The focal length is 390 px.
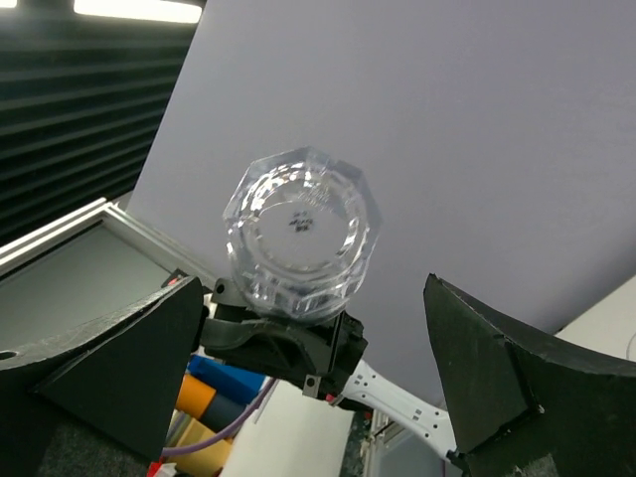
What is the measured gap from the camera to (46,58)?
2.046 m

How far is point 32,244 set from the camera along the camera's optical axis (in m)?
0.717

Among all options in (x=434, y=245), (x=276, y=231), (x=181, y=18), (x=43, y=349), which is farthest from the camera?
(x=181, y=18)

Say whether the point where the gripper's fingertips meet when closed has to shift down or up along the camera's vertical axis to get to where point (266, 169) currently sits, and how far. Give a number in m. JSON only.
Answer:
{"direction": "up", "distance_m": 0.048}

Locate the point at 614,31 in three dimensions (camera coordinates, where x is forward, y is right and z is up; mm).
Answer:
(558, 418, 297)

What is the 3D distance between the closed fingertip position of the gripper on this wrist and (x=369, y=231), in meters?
0.037

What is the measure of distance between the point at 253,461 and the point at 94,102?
2.492 m

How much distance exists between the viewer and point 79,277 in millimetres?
3105

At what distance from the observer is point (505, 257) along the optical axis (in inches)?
29.39

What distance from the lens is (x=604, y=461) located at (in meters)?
0.057

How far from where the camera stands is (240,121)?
758mm

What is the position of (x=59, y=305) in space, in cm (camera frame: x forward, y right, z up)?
(288.8, -199.5, -51.7)

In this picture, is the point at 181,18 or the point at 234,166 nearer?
the point at 234,166

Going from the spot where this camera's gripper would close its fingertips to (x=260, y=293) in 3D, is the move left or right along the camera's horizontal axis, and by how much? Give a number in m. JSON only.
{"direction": "left", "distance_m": 0.024}

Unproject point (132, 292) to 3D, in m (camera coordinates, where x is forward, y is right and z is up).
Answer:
(3.206, -1.596, -0.464)

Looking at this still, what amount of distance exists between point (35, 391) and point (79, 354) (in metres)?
0.013

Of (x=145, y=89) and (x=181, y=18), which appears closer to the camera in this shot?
(x=181, y=18)

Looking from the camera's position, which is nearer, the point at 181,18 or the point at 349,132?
the point at 349,132

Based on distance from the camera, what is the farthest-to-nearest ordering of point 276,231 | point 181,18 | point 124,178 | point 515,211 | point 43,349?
1. point 124,178
2. point 181,18
3. point 515,211
4. point 276,231
5. point 43,349

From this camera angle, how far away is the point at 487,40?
1.972 ft

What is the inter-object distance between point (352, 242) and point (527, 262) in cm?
68.8

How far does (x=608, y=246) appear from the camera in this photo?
2.262 ft

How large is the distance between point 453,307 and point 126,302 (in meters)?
3.465

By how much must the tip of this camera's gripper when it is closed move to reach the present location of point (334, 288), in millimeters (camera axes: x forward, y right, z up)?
(15, 9, -3)

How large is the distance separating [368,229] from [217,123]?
683mm

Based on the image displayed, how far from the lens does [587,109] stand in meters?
0.607

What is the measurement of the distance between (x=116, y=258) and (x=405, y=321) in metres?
3.212
